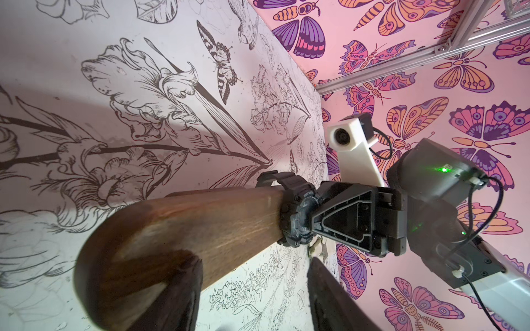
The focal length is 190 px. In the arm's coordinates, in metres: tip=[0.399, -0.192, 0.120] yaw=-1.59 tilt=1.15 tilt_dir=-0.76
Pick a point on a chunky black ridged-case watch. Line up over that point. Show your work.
Chunky black ridged-case watch: at (296, 213)
Where the gripper would land: (219, 261)
Offset right in the image ≈ 0.082 m
Offset up in the image ≈ 0.027 m
Image right, in the arm's axes = (cos(yaw), sin(yaw)) = (cos(-1.59), sin(-1.59)) = (-0.019, -1.000)
Image up, in the arm's axes = (-sin(yaw), cos(yaw)) = (1.000, -0.019)
Move = offset right * image right + offset up * image up = 0.082 * (-0.019, -1.000) + 0.027 * (1.000, -0.019) = (0.025, -0.083) m
Goal = tip + move = (0.399, -0.192) + (0.025, -0.083) = (0.424, -0.275) m
Distance to move = sqrt(0.025^2 + (-0.083)^2) = 0.087 m
Lined up before the move (within 0.02 m)? 0.087 >= 0.02, so no
